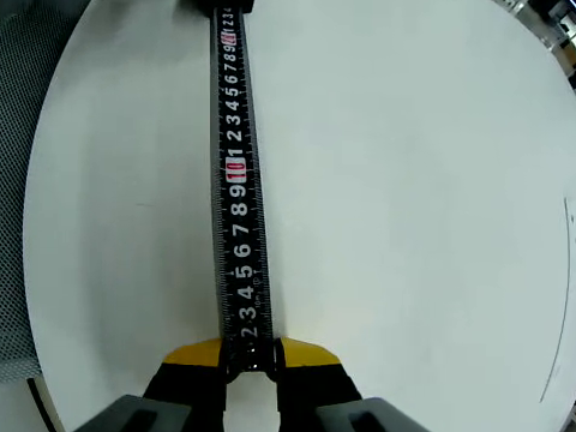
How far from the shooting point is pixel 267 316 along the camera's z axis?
109mm

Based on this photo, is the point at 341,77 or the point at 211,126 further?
the point at 341,77

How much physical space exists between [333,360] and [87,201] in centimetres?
16.3

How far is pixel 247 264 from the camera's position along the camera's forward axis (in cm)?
11.0

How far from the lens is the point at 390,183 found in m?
0.145

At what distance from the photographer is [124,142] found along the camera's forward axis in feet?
0.428

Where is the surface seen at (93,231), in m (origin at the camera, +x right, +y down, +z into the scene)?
(-0.118, 0.009, 0.121)

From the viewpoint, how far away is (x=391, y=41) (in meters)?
0.166

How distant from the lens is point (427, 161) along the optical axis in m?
0.151

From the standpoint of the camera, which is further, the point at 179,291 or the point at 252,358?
the point at 179,291

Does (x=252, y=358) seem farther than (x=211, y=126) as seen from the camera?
No

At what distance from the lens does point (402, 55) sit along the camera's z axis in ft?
0.538

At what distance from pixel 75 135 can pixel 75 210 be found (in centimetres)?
5.8

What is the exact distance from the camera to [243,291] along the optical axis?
0.353ft

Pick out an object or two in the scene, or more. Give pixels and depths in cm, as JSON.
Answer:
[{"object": "blade", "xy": [237, 163], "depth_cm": 11.7}]

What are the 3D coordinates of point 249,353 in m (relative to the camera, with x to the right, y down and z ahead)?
(-0.016, 0.063, 0.102)

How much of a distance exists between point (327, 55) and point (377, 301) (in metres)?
0.165

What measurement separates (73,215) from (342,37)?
0.232 meters
